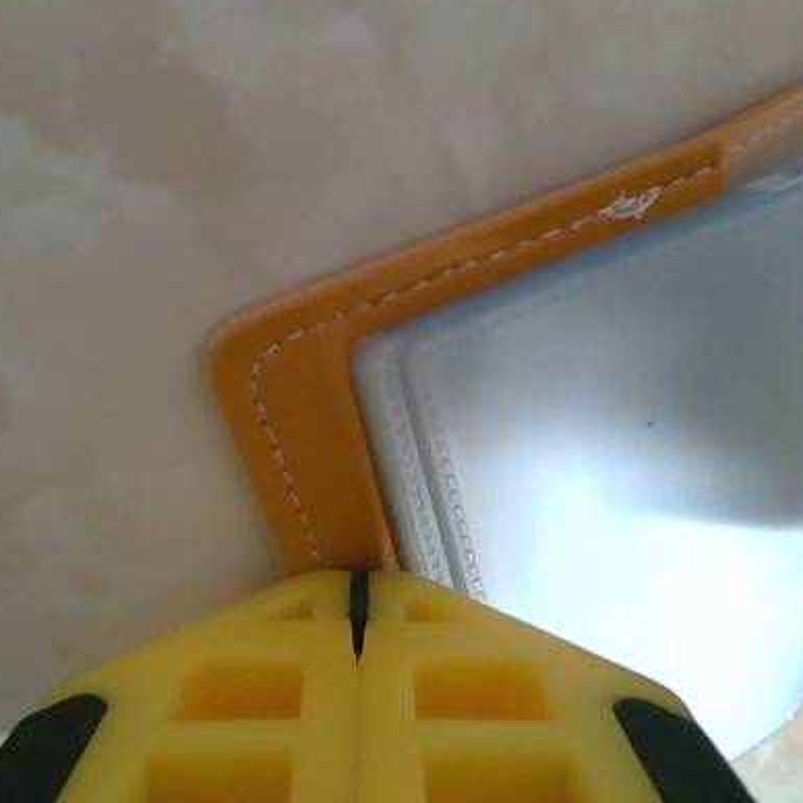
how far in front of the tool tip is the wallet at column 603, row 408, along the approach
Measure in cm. About 0.8 cm.
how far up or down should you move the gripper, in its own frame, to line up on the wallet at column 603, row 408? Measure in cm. Up 2.2 cm.
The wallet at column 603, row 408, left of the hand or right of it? Right.
